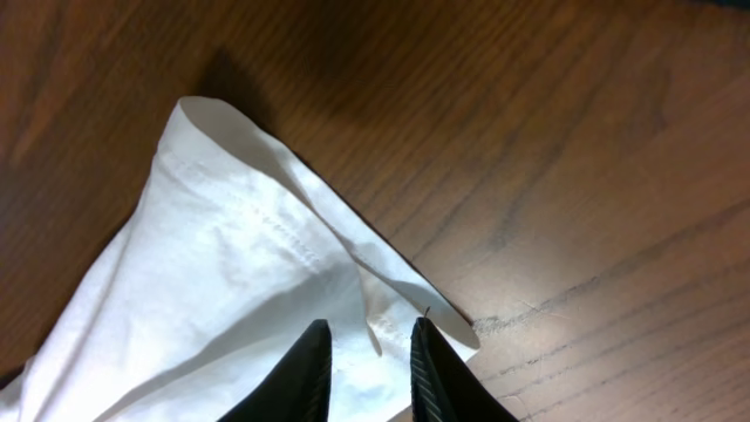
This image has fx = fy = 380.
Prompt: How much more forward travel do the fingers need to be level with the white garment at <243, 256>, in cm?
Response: Around 7.2 cm forward.

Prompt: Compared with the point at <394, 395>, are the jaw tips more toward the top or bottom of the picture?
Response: The jaw tips are closer to the top edge than the point at <394, 395>.

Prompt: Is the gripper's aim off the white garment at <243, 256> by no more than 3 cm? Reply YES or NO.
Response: NO.

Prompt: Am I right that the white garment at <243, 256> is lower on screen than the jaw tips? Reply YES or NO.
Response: NO.

